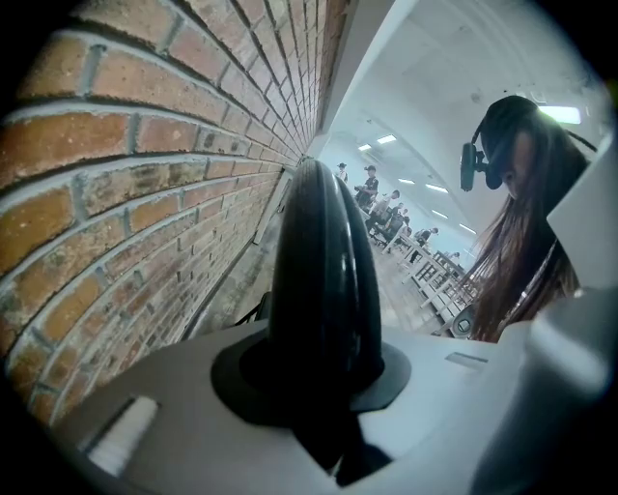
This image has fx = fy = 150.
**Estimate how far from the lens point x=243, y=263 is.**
About 1097 millimeters

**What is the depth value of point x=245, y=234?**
About 975 millimeters

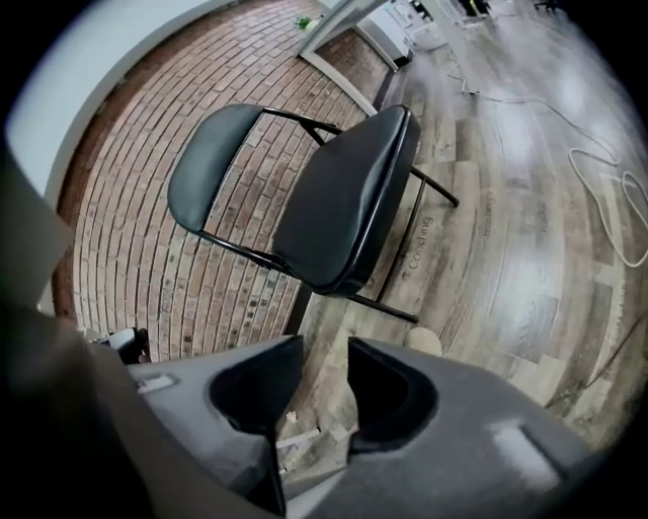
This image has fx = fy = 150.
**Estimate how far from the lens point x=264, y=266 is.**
About 392 millimeters

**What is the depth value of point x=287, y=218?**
About 431 millimeters

